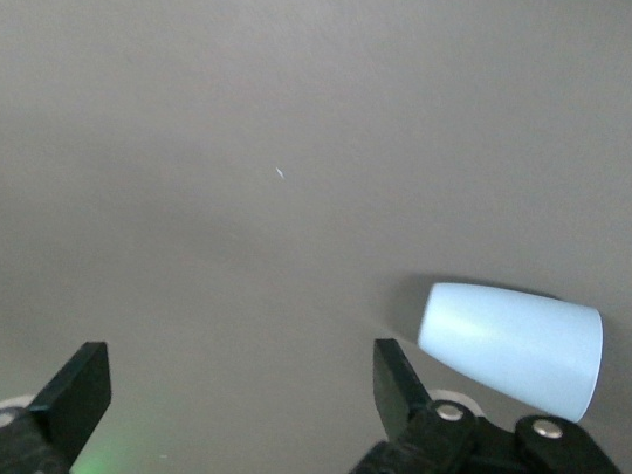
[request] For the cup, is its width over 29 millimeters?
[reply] yep
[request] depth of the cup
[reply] approx. 288 millimeters
